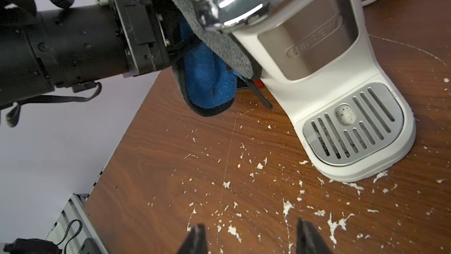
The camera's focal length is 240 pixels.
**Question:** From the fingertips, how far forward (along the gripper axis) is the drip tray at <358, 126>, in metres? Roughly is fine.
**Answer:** 0.16 metres along the approach axis.

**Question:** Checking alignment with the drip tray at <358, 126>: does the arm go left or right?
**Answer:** The answer is right.

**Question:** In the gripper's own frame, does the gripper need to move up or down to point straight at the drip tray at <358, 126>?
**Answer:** Go down.

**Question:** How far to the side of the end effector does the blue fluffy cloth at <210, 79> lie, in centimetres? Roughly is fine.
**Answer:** Something like 4 centimetres left.

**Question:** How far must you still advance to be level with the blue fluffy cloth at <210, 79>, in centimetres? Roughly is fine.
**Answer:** Something like 18 centimetres.

